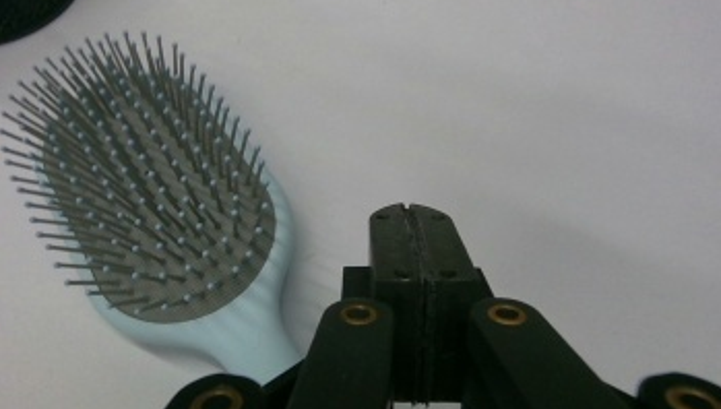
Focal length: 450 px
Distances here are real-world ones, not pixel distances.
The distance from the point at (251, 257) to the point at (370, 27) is 5.0 inches.
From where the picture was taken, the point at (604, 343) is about 5.9 inches away.
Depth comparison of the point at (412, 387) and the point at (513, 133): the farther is the point at (513, 133).
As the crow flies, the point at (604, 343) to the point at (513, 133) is 3.5 inches.
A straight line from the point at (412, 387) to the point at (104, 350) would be 4.8 inches long.
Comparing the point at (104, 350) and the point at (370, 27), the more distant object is the point at (370, 27).
